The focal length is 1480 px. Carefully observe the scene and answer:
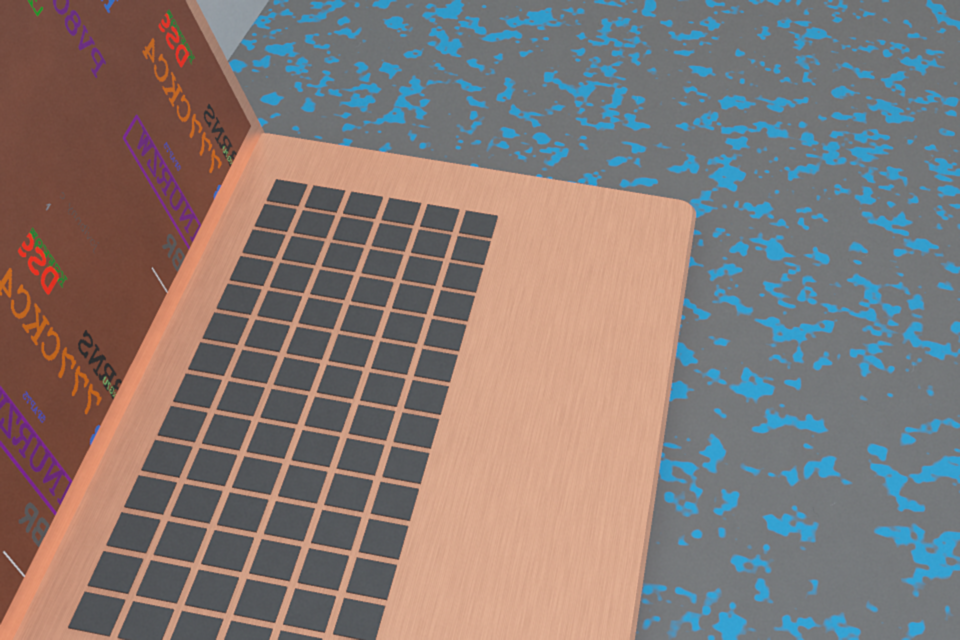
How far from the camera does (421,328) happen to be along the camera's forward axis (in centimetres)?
66.0

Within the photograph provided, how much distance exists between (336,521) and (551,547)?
0.279 ft

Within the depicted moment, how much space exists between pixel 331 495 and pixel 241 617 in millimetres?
64

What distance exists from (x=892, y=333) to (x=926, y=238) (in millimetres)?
74

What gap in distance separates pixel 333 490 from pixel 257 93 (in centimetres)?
28.4

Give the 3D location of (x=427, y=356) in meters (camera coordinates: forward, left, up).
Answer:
(0.648, 0.023, -0.016)

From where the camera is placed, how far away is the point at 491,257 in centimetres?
69.6

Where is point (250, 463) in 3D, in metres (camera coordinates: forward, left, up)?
(0.602, 0.093, -0.058)

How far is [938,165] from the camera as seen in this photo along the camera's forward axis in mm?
779

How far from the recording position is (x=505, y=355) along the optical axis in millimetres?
652

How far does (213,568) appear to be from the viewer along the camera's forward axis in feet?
1.858

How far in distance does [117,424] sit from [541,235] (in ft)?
0.719

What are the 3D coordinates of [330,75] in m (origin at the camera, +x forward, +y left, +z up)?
(0.811, 0.082, 0.133)

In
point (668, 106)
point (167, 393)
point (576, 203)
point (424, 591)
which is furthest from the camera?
point (668, 106)

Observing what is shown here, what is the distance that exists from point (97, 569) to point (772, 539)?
0.267 metres

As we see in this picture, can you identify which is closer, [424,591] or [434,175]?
[424,591]

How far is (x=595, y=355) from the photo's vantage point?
2.147 ft

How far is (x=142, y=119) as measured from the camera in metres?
0.653

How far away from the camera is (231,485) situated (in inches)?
23.41

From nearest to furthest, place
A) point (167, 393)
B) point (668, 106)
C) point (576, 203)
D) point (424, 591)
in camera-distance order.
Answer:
point (424, 591)
point (167, 393)
point (576, 203)
point (668, 106)

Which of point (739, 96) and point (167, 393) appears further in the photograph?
point (739, 96)

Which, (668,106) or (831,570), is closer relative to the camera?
(831,570)

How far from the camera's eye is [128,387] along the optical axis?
624 millimetres
